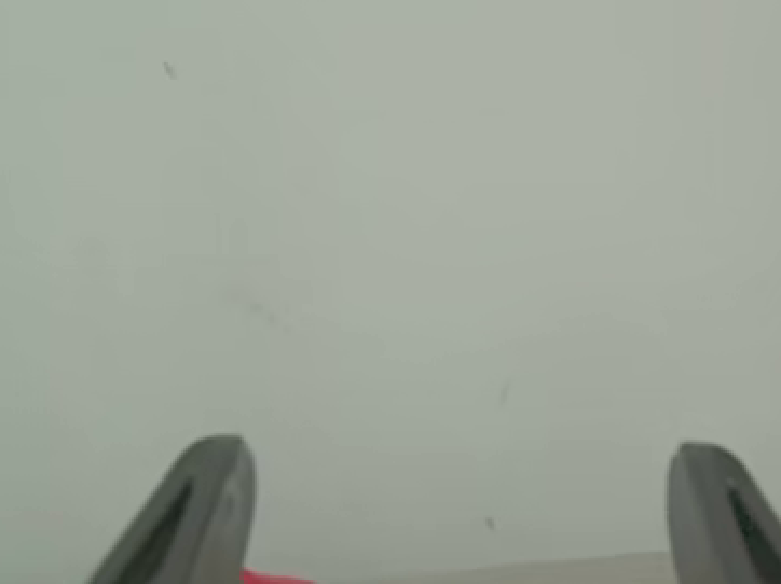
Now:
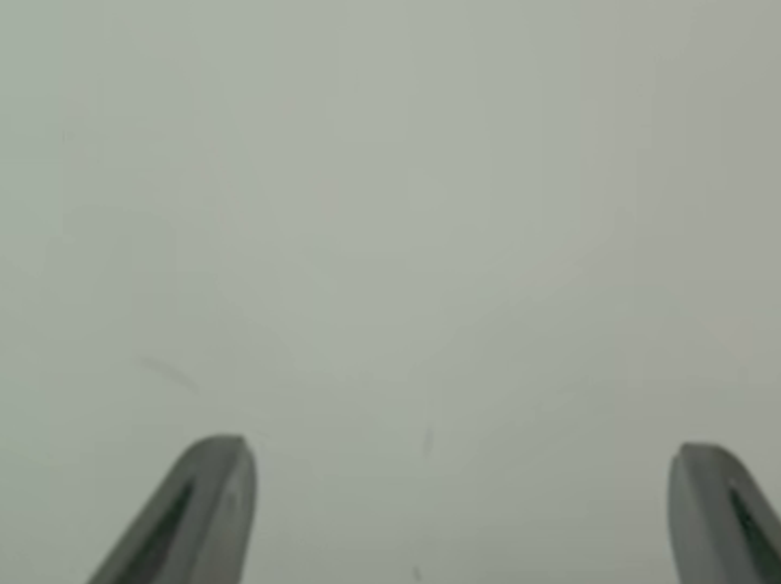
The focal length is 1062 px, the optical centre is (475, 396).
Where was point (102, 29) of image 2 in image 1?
out of view
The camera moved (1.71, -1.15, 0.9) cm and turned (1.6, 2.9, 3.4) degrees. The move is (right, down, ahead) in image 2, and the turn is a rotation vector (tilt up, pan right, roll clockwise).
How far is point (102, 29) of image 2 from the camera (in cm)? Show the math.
Match in image 1: out of view, so can't triangulate
Depth: about 63.7 cm
